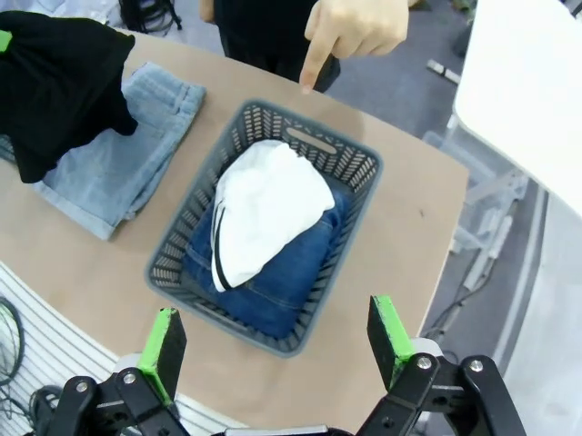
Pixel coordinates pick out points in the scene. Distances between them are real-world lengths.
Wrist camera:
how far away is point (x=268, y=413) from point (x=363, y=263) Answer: 29.5 cm
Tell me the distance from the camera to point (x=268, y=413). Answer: 47.5 cm
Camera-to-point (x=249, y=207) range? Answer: 40.2 cm
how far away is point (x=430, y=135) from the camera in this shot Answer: 144.5 cm
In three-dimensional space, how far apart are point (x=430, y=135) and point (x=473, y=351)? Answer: 108.1 cm
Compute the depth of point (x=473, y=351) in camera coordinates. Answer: 138.4 cm
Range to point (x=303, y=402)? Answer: 48.3 cm
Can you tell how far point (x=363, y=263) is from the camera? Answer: 54.0 cm
